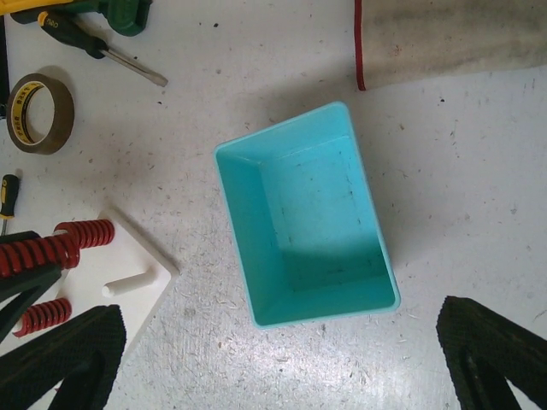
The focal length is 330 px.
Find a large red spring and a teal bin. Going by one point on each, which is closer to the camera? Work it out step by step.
Large red spring: at (40, 316), depth ~ 36.5 cm
Teal bin: at (314, 258), depth ~ 30.1 cm
Comparison: 30.1 < 36.5
Closer: teal bin
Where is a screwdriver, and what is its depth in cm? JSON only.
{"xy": [54, 23], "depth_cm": 38.2}
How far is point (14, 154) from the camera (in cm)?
44.6
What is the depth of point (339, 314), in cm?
22.2
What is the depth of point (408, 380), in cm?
27.4
